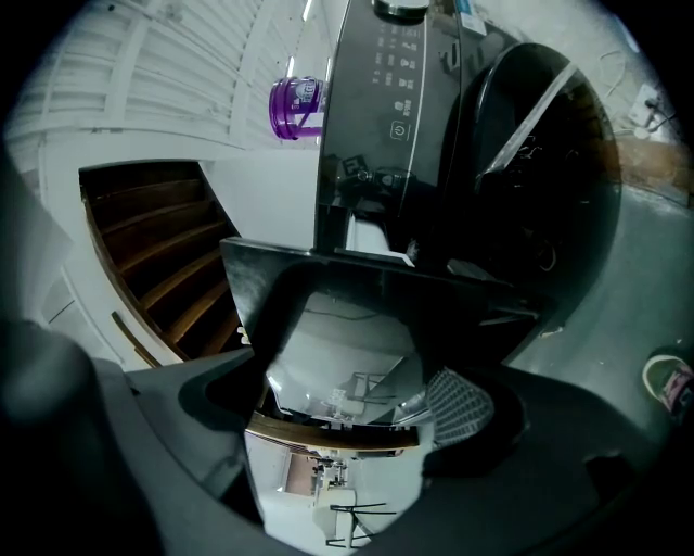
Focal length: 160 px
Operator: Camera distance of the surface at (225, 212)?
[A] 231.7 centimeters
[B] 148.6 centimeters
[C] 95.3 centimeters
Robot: [B] 148.6 centimeters
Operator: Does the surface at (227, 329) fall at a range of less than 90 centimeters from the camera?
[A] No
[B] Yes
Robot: [A] No
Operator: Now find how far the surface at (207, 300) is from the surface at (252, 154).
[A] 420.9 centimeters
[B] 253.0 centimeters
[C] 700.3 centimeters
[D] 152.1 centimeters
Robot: [D] 152.1 centimeters
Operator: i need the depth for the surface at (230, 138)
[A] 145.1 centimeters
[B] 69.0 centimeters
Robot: [A] 145.1 centimeters
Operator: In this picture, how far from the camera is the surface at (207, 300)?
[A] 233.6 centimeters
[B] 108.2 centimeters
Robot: [B] 108.2 centimeters
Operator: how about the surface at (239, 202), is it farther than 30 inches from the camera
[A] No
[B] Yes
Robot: [B] Yes
